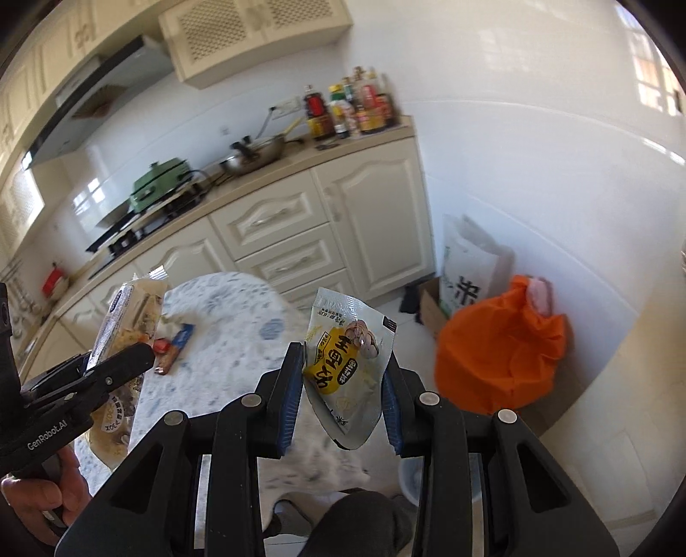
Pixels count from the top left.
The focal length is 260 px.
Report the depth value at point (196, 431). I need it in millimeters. Around 62 mm
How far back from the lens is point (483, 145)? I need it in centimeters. Around 53.4 cm
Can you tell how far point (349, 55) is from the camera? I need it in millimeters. Around 927 mm
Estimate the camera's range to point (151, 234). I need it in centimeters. Around 83.2 cm
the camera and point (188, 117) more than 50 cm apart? Yes
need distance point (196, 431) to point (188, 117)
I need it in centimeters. Around 149.9 cm
